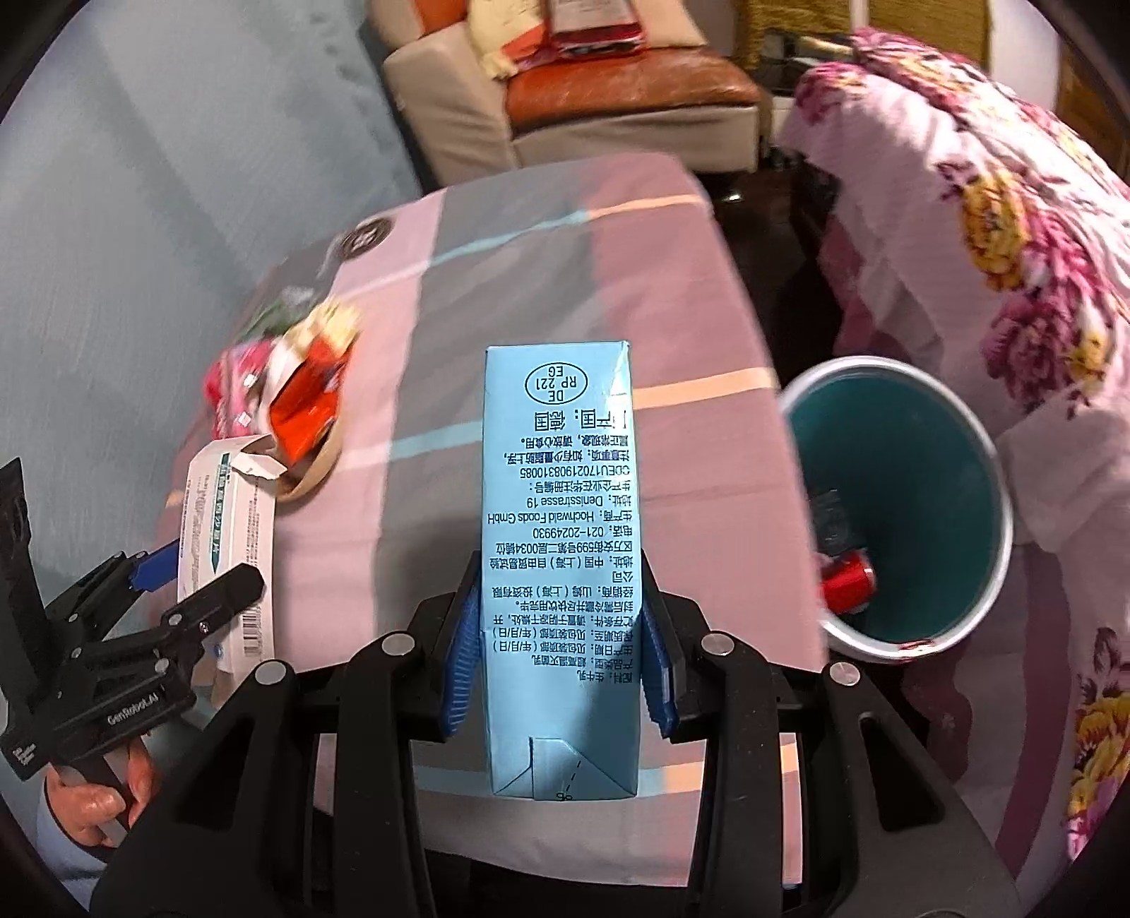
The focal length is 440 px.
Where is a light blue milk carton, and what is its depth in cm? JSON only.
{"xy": [558, 537], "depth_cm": 9.9}
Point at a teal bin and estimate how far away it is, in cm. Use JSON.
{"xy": [912, 509], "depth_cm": 32.6}
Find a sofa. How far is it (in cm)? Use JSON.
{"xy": [601, 106], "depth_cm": 78.5}
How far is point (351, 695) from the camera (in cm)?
5.9
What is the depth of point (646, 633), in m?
0.088
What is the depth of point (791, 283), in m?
0.926
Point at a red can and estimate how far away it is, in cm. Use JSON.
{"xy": [848, 583], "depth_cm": 32.6}
